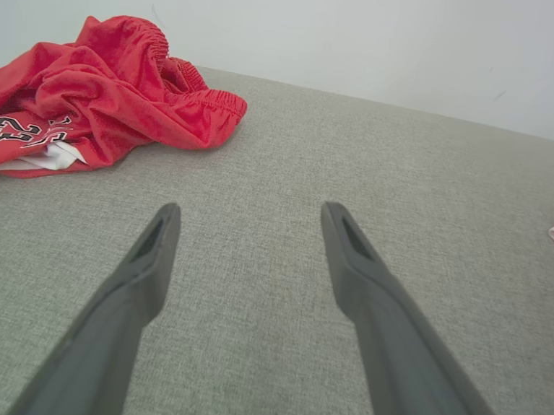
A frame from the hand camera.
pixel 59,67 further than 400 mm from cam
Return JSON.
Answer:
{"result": false}
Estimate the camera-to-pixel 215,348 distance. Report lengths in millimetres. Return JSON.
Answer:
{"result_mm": 167}
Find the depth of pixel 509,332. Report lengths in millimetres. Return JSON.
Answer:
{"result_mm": 198}
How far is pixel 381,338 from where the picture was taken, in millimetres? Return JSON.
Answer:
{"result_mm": 72}
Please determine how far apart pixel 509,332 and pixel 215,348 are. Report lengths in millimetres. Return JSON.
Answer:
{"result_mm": 159}
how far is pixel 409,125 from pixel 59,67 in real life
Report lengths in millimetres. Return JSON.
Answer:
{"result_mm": 331}
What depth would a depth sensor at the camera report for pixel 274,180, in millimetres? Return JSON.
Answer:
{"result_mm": 259}
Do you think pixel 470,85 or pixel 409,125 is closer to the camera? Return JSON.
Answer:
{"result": "pixel 409,125"}
